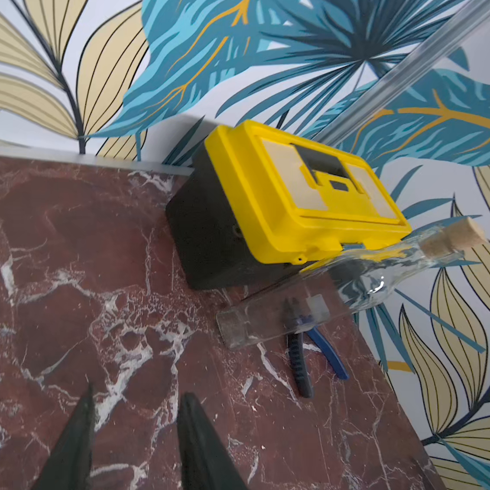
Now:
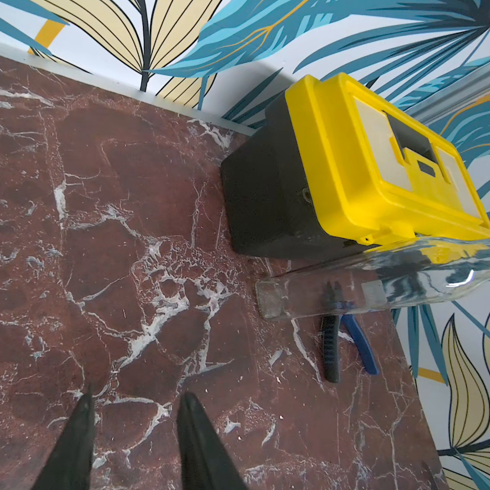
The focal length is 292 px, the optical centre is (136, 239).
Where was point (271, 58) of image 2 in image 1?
[192, 109]
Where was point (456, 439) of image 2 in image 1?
[435, 424]
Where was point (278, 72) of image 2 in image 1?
[202, 119]
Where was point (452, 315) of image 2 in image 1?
[402, 306]
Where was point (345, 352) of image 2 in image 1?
[315, 363]
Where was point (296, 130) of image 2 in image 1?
[218, 173]
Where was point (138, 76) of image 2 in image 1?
[75, 142]
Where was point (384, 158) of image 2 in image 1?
[296, 186]
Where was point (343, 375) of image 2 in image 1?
[316, 387]
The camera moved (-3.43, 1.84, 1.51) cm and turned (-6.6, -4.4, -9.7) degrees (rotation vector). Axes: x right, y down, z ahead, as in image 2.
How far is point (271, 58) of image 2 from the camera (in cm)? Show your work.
Match in image 1: (192, 109)
Lens distortion: small, but non-square pixels can throw off triangulation
Depth by eye ≈ 43.5 cm
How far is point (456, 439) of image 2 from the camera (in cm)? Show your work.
Match in image 1: (435, 424)
Lens distortion: small, but non-square pixels can throw off triangulation
Depth by eye ≈ 51.9 cm
